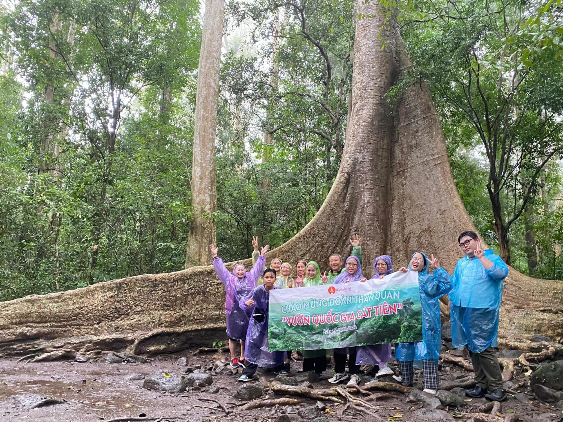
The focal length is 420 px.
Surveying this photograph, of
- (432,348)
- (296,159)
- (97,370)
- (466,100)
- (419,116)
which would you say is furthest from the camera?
(296,159)

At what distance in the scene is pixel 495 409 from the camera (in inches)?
140

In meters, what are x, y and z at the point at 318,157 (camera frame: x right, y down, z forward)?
(1.05, -1.49, 11.72)

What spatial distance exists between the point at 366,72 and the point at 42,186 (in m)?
6.51

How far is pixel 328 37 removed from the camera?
36.5 feet

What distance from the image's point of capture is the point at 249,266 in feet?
21.1

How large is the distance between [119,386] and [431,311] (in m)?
3.32

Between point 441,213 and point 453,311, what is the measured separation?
2697mm

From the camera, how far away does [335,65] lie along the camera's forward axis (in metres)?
15.6

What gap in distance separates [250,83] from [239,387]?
354 inches

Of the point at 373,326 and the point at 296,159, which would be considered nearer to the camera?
the point at 373,326

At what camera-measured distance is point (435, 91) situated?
8555 mm

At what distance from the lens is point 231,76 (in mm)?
11523

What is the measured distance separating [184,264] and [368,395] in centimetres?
616

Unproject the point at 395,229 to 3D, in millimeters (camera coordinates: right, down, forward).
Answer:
(1898, 306, 6910)

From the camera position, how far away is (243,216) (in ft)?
35.9

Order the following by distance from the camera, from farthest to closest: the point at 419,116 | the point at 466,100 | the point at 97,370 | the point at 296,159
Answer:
the point at 296,159, the point at 466,100, the point at 419,116, the point at 97,370

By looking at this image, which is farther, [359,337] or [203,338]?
[203,338]

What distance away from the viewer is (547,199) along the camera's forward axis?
17.6 metres

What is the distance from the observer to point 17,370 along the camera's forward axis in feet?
15.9

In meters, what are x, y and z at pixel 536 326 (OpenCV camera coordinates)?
(3.22, 1.46, 5.27)

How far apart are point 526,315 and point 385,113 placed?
4018mm

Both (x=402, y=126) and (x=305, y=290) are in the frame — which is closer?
(x=305, y=290)
